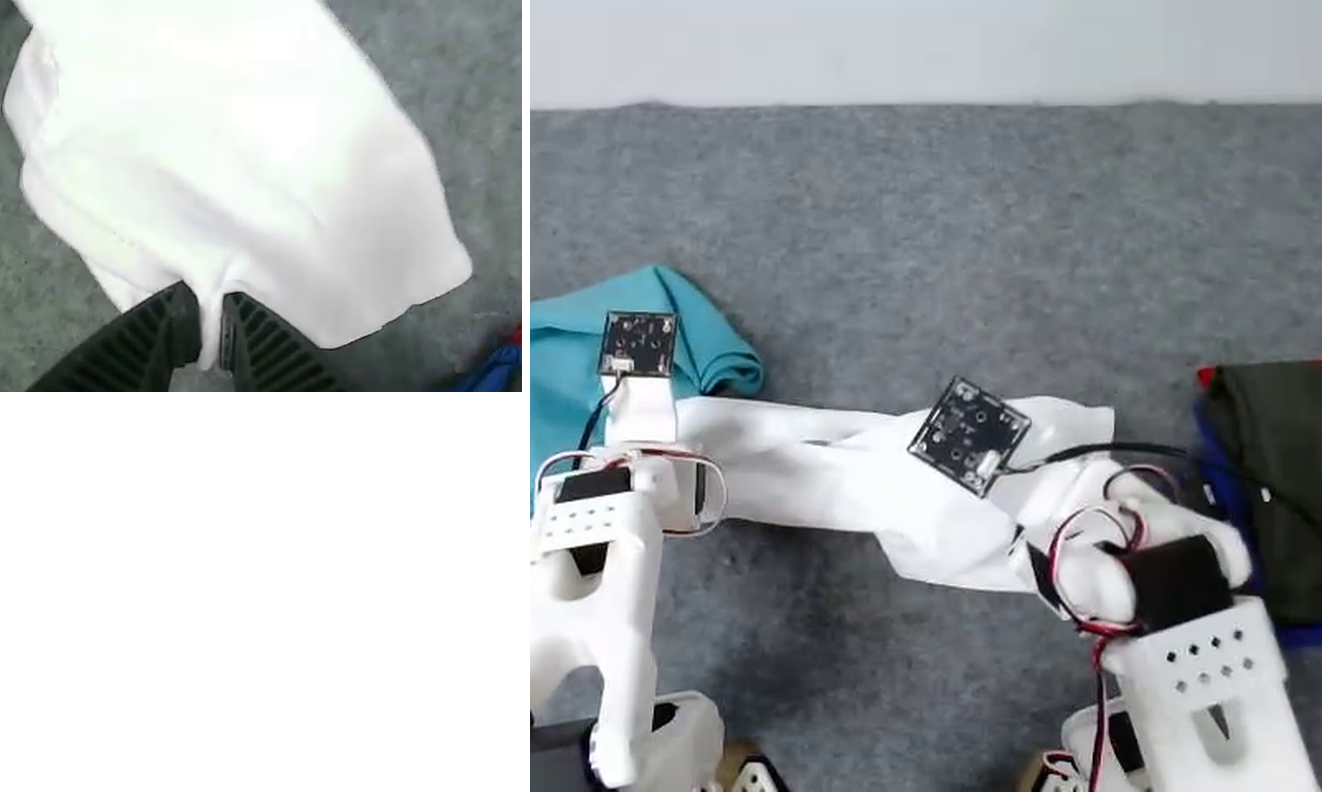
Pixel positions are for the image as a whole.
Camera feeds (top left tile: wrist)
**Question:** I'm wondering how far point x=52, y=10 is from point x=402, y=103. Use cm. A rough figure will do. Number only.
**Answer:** 15

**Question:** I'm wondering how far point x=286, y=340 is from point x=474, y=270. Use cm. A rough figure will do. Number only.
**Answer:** 18

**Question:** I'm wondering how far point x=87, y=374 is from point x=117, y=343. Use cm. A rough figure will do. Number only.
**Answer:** 1

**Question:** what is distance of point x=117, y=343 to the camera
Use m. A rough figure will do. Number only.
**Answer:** 0.10

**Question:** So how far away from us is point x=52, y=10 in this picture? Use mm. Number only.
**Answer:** 164

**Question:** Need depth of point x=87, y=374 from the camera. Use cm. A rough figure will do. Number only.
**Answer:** 9

